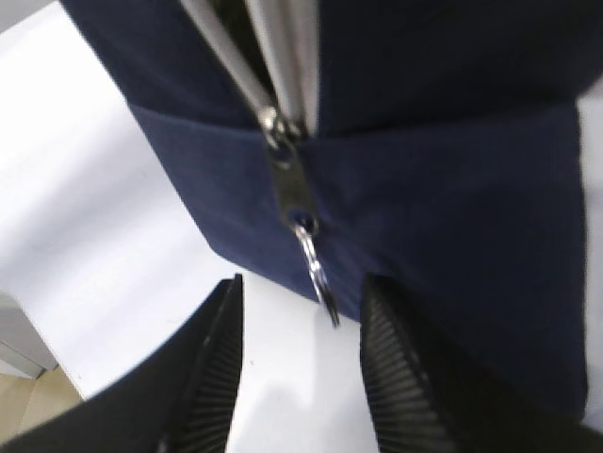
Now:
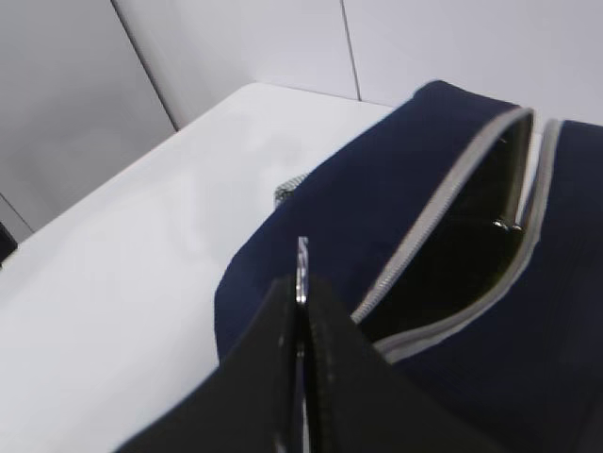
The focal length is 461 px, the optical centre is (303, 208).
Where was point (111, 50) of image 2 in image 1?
out of view
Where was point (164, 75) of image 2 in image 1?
out of view
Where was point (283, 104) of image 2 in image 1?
out of view
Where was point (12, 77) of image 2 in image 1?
out of view
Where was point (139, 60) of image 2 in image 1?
out of view
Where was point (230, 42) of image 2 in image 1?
out of view
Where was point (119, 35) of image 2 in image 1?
out of view
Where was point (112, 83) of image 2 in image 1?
out of view
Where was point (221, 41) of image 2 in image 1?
out of view
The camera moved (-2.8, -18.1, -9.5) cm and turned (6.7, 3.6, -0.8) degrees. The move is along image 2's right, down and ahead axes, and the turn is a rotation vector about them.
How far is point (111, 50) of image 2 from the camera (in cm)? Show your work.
In image 1: out of view, so can't triangulate
Estimated depth ≈ 108.3 cm
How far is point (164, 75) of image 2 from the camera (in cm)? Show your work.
In image 1: out of view, so can't triangulate
Estimated depth ≈ 113.3 cm
